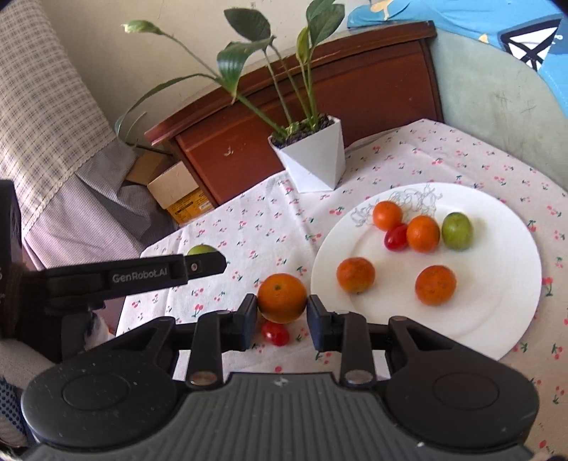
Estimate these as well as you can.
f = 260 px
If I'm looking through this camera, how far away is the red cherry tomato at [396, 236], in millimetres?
Approx. 216mm.
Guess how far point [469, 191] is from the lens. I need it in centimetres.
Approx. 21.4cm.
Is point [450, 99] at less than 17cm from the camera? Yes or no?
No.
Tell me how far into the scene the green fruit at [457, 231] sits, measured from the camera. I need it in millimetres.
Approx. 179mm.
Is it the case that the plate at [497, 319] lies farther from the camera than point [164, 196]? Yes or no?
No.
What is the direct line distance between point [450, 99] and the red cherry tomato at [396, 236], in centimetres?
Approx. 34.1cm.
